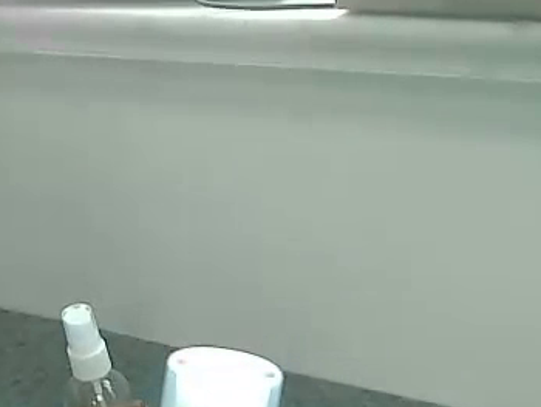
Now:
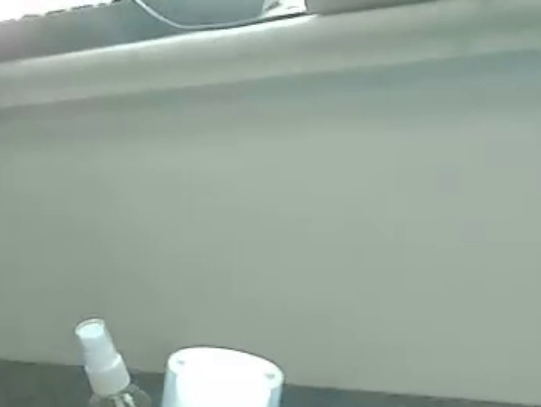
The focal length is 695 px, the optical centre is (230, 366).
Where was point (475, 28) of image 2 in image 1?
[496, 55]
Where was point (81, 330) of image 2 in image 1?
[67, 315]
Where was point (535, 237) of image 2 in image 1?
[522, 262]
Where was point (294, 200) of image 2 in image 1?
[290, 191]
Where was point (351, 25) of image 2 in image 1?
[372, 31]
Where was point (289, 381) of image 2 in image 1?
hidden
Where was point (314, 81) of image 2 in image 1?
[326, 76]
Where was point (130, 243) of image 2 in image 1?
[117, 208]
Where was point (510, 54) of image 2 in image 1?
[527, 82]
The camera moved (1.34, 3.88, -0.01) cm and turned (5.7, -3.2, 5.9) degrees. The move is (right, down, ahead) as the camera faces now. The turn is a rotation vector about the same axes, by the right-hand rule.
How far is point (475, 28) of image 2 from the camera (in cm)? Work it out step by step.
In image 1: (496, 55)
Lens distortion: small
Corrected for the turn = (496, 55) rotated by (-5.7, 3.2, -5.9) degrees = (500, 102)
Disparity in y = 102 − 28 = 74 px
Pixels from centre = 102 − 366 = -264 px
Depth = (focal length × move down − pixels from centre × move ahead) / disparity = (695 × 3.88 − (-264) × (-0.01)) / 74 = (2696.6 − 2.64) / 74 = 2693.96 / 74 = 36.4 cm
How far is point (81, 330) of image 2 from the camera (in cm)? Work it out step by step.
In image 1: (67, 315)
Lens distortion: small
Corrected for the turn = (67, 315) rotated by (-5.7, 3.2, -5.9) degrees = (107, 399)
Disparity in y = 399 − 330 = 69 px
Pixels from centre = 399 − 366 = 33 px
Depth = (focal length × move down − pixels from centre × move ahead) / disparity = (695 × 3.88 − 33 × (-0.01)) / 69 = (2696.6 − (-0.33)) / 69 = 2696.93 / 69 = 39.1 cm
